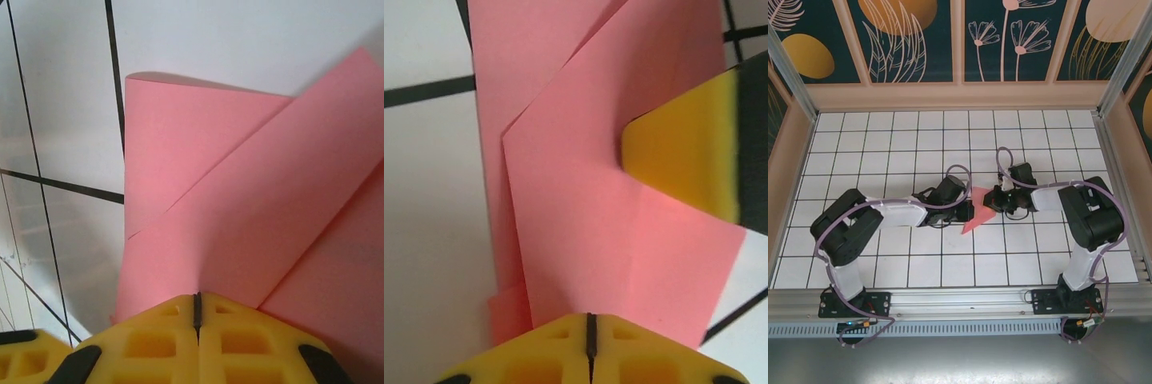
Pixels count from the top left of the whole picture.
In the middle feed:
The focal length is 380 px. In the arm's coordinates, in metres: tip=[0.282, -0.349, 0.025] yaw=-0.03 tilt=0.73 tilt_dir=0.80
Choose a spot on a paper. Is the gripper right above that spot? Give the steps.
Paper: pixel (588, 201)
Spot straight below the gripper: (562, 318)
Error right in the image ≈ 0.008 m
Error up in the image ≈ 0.033 m
Image right, in the arm's axes = (cos(yaw), sin(yaw)) = (cos(-0.03), sin(-0.03)) = (1.000, -0.030)
Image up, in the arm's axes = (-sin(yaw), cos(yaw)) = (0.030, 1.000)
Move = error right × image right + error up × image up = 0.008 × (1.000, -0.030) + 0.033 × (0.030, 1.000) = (0.009, 0.033) m
New position = tip + move = (0.282, -0.349) + (0.009, 0.033) = (0.291, -0.316) m
Length of the move = √(0.009² + 0.033²) = 0.034 m
Lined up (within 0.02 m)? 0.034 ≥ 0.02, so no
